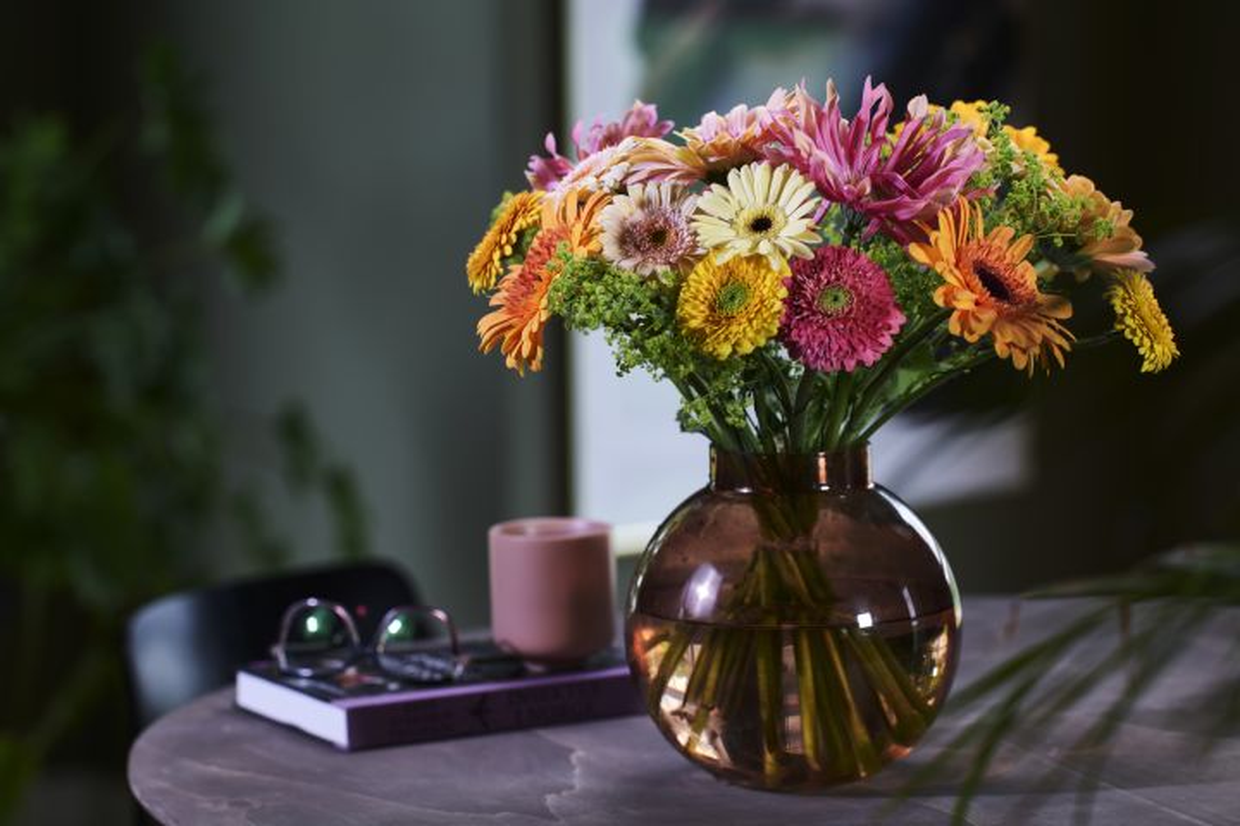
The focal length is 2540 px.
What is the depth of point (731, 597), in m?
1.482
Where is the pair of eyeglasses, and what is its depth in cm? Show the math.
Position in the image: (345, 649)
Edge pixels: (279, 637), (460, 651)
Size in the image = sqrt((460 - 279)^2 + (651 - 637)^2) = 182 px
Actual size: about 12.6 cm
Distance = focal length * actual size / size in the image = 2540 * 12.6 / 182 = 175.8 cm
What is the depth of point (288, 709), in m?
1.712
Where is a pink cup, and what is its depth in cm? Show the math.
Position in the image: (551, 589)
Edge pixels: (545, 517), (560, 666)
Size in the image = sqrt((560 - 545)^2 + (666 - 517)^2) = 150 px
Actual size: about 10.3 cm
Distance = focal length * actual size / size in the image = 2540 * 10.3 / 150 = 174.4 cm
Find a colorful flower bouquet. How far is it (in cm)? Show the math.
Position in the image: (808, 353)
Edge pixels: (756, 782), (834, 90)
Size in the image = sqrt((834 - 756)^2 + (782 - 90)^2) = 696 px
Actual size: about 40.3 cm
Distance = focal length * actual size / size in the image = 2540 * 40.3 / 696 = 147.1 cm
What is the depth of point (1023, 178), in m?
1.481
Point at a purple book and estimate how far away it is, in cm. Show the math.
Position in the image: (433, 704)
Edge pixels: (243, 708), (639, 697)
Size in the image = sqrt((639 - 243)^2 + (708 - 697)^2) = 396 px
Actual size: about 26.3 cm
Distance = focal length * actual size / size in the image = 2540 * 26.3 / 396 = 168.7 cm
